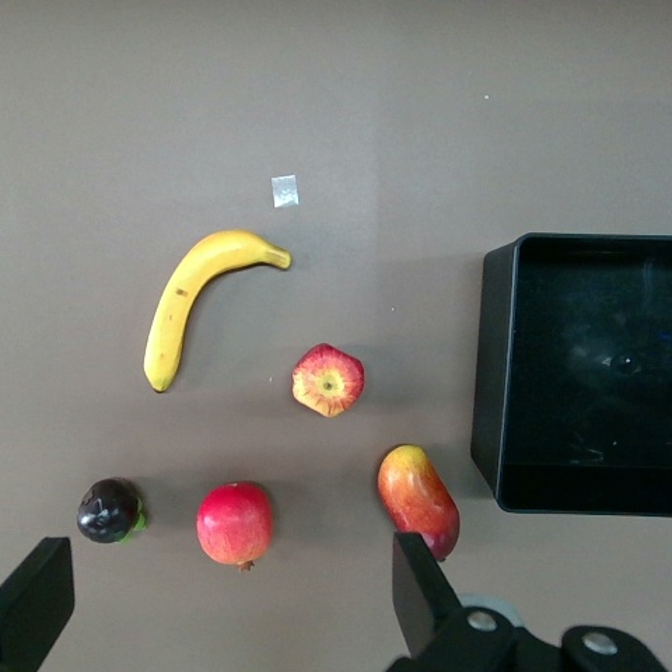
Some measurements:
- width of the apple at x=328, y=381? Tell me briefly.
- roughly 0.065 m
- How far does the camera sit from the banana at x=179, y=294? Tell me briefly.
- I'd say 0.520 m.
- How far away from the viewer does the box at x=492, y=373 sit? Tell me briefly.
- About 0.497 m from the camera.
